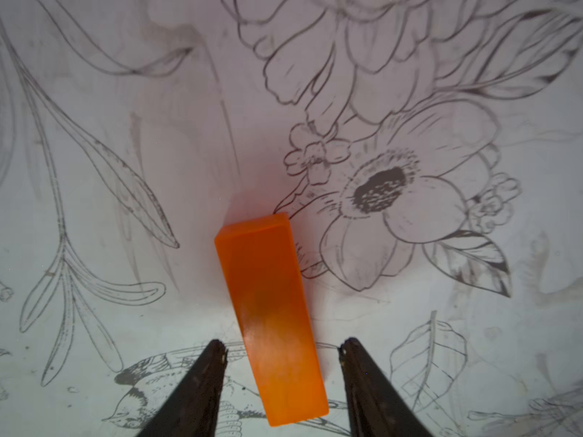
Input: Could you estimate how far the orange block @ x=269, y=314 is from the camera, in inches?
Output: 4.0in
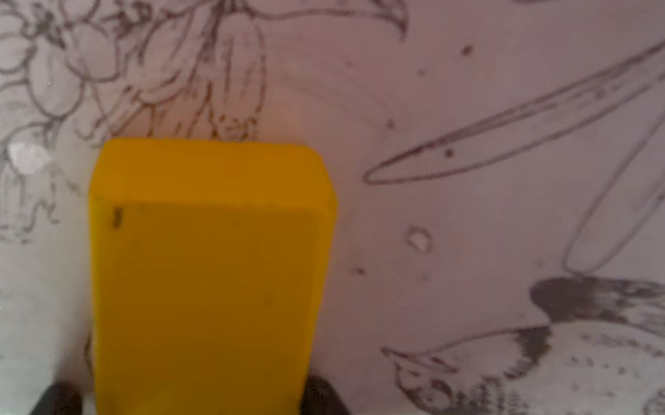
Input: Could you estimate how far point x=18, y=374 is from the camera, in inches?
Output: 3.5in
